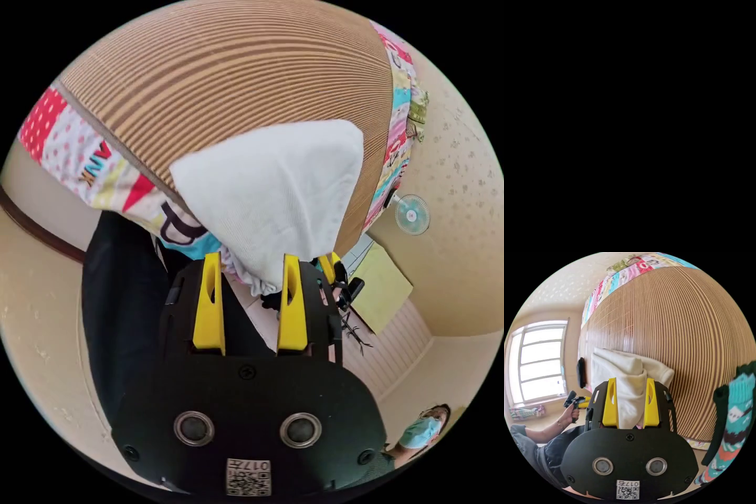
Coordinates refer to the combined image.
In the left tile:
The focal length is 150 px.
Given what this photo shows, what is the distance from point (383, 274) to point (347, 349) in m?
1.276

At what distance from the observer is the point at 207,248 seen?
269 mm

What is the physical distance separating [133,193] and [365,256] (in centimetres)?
241.4

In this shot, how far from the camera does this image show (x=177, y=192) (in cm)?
16.4

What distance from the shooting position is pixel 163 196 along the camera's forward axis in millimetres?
161

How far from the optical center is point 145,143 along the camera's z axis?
0.105 m

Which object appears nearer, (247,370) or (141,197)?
(247,370)

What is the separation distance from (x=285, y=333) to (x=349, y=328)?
2.595 m

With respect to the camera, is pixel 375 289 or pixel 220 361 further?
pixel 375 289

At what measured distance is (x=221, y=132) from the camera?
5.66 inches

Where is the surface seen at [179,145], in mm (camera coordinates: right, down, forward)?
(-84, -129, 129)

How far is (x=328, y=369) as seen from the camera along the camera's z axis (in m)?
0.045

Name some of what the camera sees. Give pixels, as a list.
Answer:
- ribbed bamboo mat [220,89]

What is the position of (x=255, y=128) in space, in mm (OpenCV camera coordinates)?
(3, -177, 159)

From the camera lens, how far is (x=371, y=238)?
1812 millimetres

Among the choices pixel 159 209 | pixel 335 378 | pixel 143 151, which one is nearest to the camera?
pixel 335 378

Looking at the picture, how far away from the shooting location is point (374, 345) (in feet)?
5.329

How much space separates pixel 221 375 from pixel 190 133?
0.212 meters
